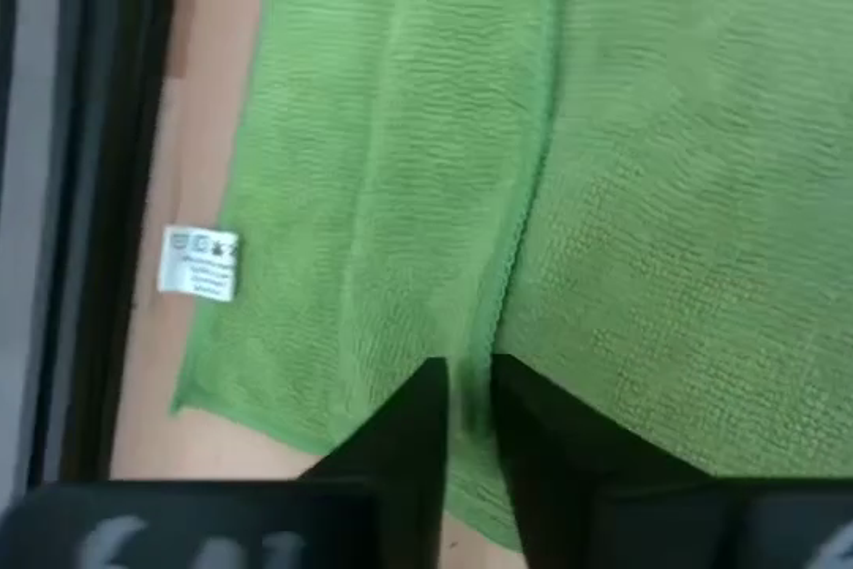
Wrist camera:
Quick one: is the small white printed tag at pixel (201,263) under 5 centimeters wide? Format: JSON
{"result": true}

Could you estimate how far the small white printed tag at pixel (201,263) is from the camera, in cm? Format: JSON
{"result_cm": 15.3}

